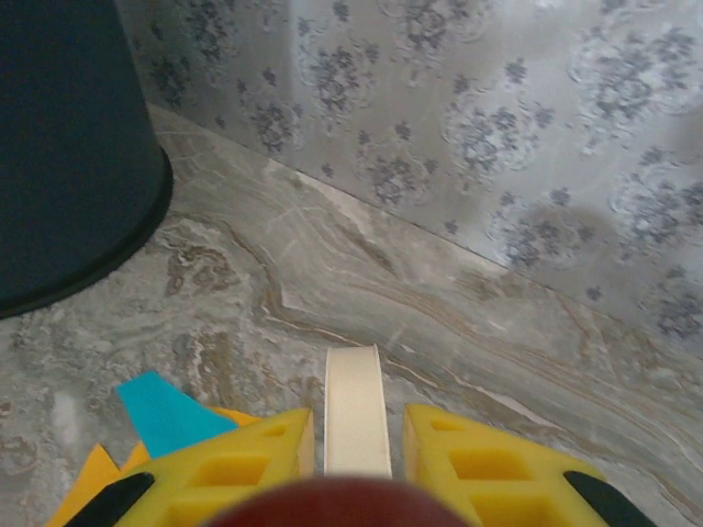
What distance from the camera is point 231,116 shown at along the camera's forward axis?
385mm

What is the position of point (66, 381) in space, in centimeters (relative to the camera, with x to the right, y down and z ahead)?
(-16.9, 6.9, 25.0)

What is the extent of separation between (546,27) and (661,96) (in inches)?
2.72

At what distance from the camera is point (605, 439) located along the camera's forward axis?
264 millimetres

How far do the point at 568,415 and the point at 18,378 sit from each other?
0.335 metres

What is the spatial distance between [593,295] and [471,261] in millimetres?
92

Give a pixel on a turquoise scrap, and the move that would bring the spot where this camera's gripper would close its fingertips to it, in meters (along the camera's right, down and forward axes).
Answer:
(165, 413), offset (-0.108, 0.050, 0.150)

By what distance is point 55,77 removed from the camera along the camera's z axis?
0.712 feet

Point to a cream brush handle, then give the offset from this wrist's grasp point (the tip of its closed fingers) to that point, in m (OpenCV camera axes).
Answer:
[356,413], offset (0.000, -0.004, -0.003)

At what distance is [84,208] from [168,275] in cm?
6.8

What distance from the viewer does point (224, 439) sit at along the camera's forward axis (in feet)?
0.240

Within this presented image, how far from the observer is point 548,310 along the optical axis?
0.321m

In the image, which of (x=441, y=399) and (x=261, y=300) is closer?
(x=441, y=399)

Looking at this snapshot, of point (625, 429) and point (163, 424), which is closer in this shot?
point (163, 424)

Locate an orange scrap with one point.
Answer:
(79, 496)

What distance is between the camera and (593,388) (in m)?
0.285

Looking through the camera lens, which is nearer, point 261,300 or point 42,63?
point 42,63

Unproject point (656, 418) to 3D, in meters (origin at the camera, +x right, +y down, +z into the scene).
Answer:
(0.197, 0.101, 0.276)

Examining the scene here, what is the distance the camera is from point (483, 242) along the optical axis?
1.108 feet

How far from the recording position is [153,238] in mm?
322
